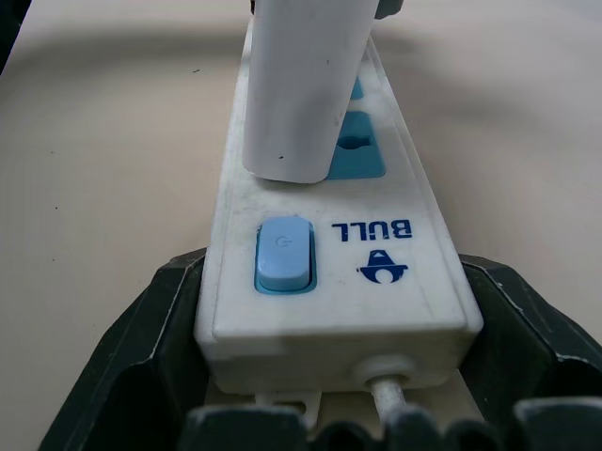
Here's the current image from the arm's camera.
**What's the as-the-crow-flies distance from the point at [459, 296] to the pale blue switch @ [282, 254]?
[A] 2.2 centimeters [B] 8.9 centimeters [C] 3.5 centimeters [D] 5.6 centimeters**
[C]

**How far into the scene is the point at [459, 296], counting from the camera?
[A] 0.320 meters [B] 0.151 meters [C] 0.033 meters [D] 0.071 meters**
[D]

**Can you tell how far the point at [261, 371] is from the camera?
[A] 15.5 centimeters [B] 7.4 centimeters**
[B]

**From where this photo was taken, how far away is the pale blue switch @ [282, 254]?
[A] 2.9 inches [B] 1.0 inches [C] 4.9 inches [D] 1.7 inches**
[A]

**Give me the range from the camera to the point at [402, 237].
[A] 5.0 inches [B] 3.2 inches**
[B]

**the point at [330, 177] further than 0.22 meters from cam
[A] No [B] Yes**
[A]

